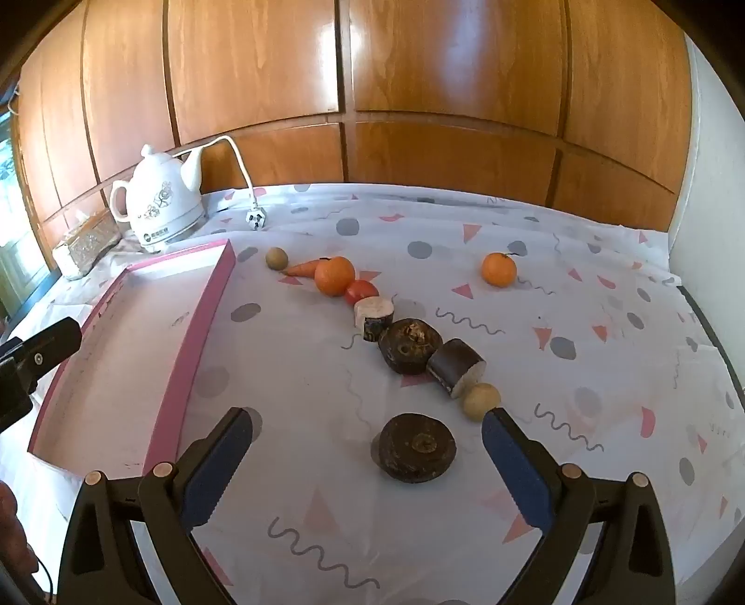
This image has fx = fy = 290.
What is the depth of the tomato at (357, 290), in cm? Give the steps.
True size ≈ 2.8 cm
Opposite edges: (344, 296), (373, 285)
Size in pixels = sqrt((373 - 344)^2 + (296 - 285)^2) = 31 px
Depth = focal length * true size / size in pixels = 290 * 2.8 / 31 = 26.2 cm
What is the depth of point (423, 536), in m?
0.122
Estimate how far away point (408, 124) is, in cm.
39.2
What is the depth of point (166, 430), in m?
0.144
